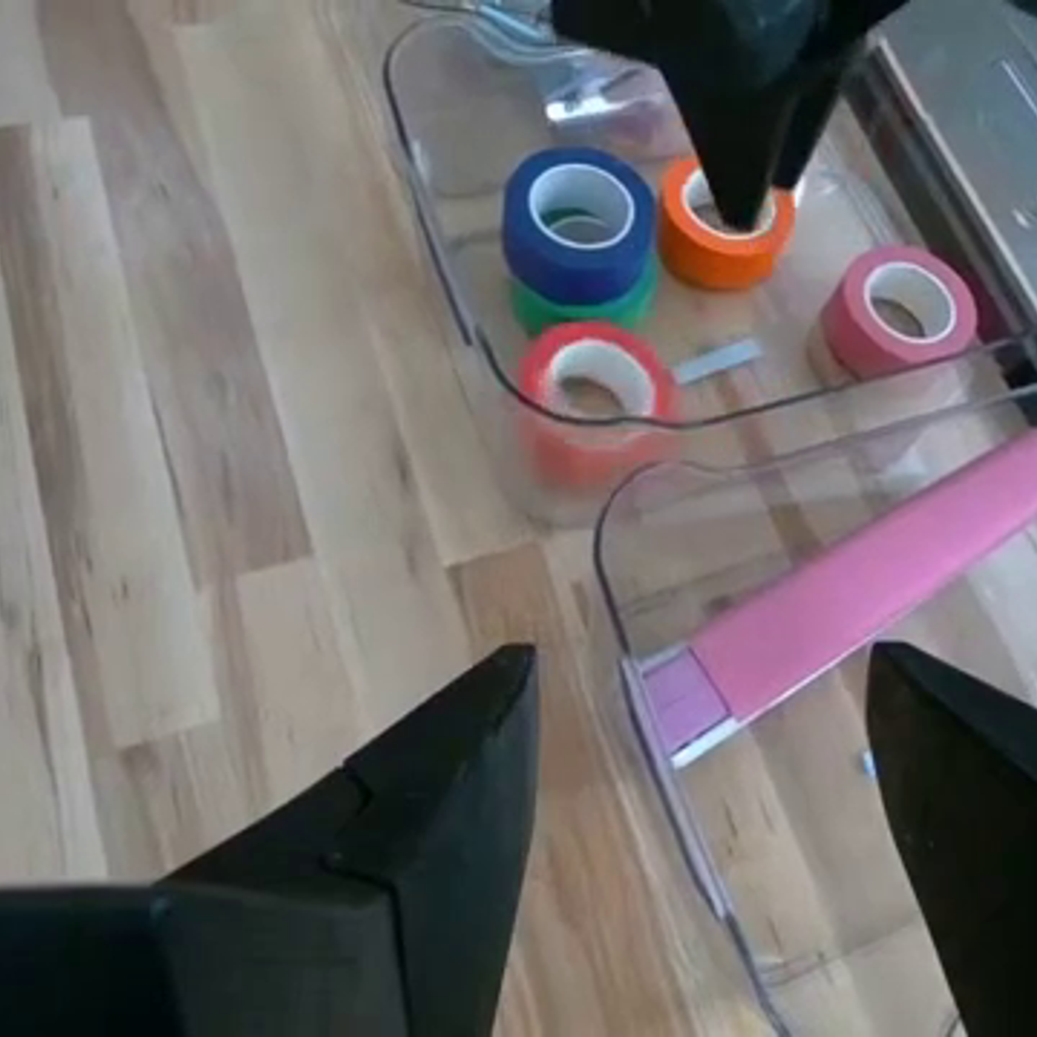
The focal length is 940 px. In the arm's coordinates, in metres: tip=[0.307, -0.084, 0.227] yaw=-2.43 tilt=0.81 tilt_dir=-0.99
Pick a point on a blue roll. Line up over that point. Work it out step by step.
Blue roll: at (574, 200)
Going straight down, the gripper lands at: (560, 870)
Gap right in the image: about -0.005 m
Gap up in the image: about 0.258 m
Image right, in the arm's axes = (cos(yaw), sin(yaw)) = (cos(-2.43), sin(-2.43)) = (-0.757, -0.653)
Image up, in the arm's axes = (-sin(yaw), cos(yaw)) = (0.653, -0.757)
Move = gap right * image right + gap up * image up = -0.005 * (-0.757, -0.653) + 0.258 * (0.653, -0.757) = (0.172, -0.192) m
Target = tip + move = (0.307, -0.084) + (0.172, -0.192) = (0.479, -0.276) m
Length of the move = sqrt(0.172^2 + (-0.192)^2) = 0.258 m
Lined up to begin with (within 0.02 m)? 0.258 >= 0.02, so no
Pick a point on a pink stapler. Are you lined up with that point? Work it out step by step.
Pink stapler: at (767, 646)
Going straight down, the gripper lands at: (560, 870)
Gap right in the image: about 0.060 m
Gap up in the image: about 0.064 m
Image right, in the arm's axes = (cos(yaw), sin(yaw)) = (cos(-2.43), sin(-2.43)) = (-0.757, -0.653)
Image up, in the arm's axes = (-sin(yaw), cos(yaw)) = (0.653, -0.757)
Move = gap right * image right + gap up * image up = 0.060 * (-0.757, -0.653) + 0.064 * (0.653, -0.757) = (-0.004, -0.088) m
Target = tip + move = (0.307, -0.084) + (-0.004, -0.088) = (0.303, -0.172) m
Length of the move = sqrt((-0.004)^2 + (-0.088)^2) = 0.088 m
Lined up (within 0.02 m)? 0.088 >= 0.02, so no
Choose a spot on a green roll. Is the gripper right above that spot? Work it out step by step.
Green roll: at (537, 312)
Going straight down, the gripper lands at: (560, 870)
Gap right in the image: about -0.018 m
Gap up in the image: about 0.215 m
Image right, in the arm's axes = (cos(yaw), sin(yaw)) = (cos(-2.43), sin(-2.43)) = (-0.757, -0.653)
Image up, in the arm's axes = (-sin(yaw), cos(yaw)) = (0.653, -0.757)
Move = gap right * image right + gap up * image up = -0.018 * (-0.757, -0.653) + 0.215 * (0.653, -0.757) = (0.154, -0.151) m
Target = tip + move = (0.307, -0.084) + (0.154, -0.151) = (0.461, -0.235) m
Length of the move = sqrt(0.154^2 + (-0.151)^2) = 0.216 m
Lined up (within 0.02 m)? 0.216 >= 0.02, so no
